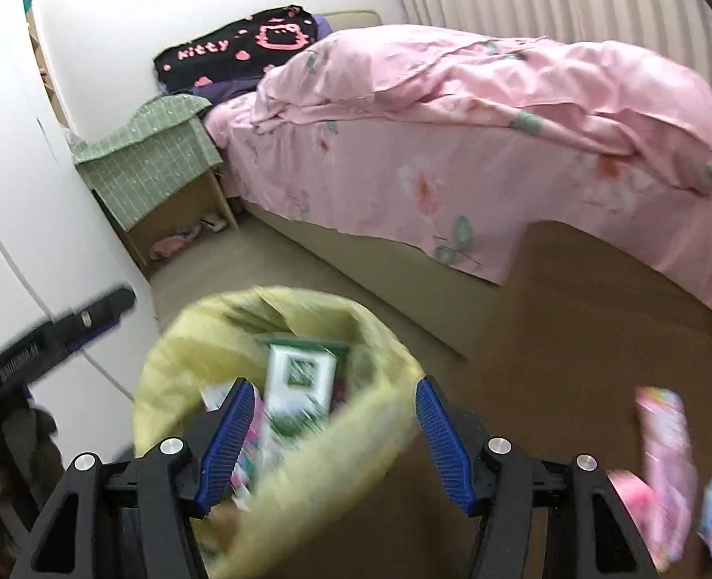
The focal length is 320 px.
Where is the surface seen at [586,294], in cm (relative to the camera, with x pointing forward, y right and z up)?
(20.6, 18.5, -0.2)

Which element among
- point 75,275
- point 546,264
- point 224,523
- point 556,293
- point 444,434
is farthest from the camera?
point 75,275

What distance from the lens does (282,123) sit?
30.39 inches

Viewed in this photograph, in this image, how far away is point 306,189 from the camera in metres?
0.891

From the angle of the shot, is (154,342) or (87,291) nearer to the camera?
(87,291)

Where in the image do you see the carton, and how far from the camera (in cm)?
(301, 380), 26.0 cm

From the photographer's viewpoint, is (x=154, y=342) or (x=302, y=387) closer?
(x=302, y=387)

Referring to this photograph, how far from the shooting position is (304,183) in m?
0.878

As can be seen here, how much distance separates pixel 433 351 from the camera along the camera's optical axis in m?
0.789

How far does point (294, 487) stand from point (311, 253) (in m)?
1.136

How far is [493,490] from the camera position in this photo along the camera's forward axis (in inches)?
2.39

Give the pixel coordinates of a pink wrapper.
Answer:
(663, 473)

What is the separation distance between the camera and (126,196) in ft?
3.730

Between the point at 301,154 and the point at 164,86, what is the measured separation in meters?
1.225

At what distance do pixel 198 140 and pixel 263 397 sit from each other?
4.470ft

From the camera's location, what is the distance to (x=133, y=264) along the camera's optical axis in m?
1.249

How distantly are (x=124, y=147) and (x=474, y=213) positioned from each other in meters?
1.416

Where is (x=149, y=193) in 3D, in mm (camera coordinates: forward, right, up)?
(1211, -955, 461)

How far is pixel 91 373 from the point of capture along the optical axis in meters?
0.443
